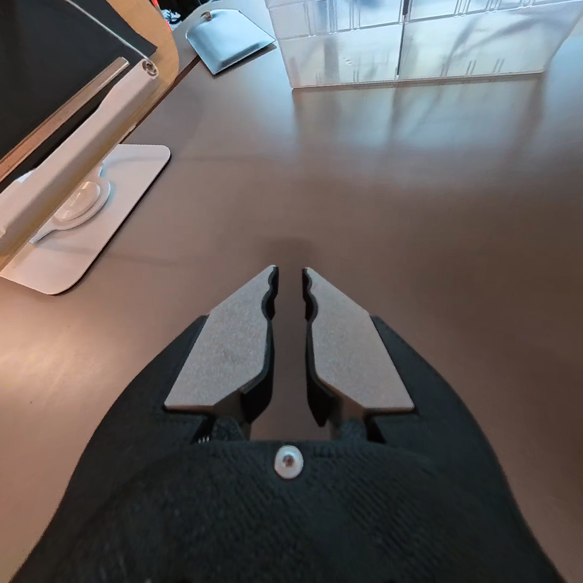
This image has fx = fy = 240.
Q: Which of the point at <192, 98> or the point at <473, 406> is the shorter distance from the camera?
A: That would be the point at <473, 406>.
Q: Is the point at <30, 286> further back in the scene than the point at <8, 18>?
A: Yep
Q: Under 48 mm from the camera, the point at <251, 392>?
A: Nope
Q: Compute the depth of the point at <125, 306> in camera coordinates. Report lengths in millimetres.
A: About 225 mm.
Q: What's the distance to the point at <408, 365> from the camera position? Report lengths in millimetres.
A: Its depth is about 75 mm.
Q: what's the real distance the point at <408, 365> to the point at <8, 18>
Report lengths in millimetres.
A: Around 339 mm.
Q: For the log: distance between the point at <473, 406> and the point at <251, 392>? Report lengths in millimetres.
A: approx 136 mm
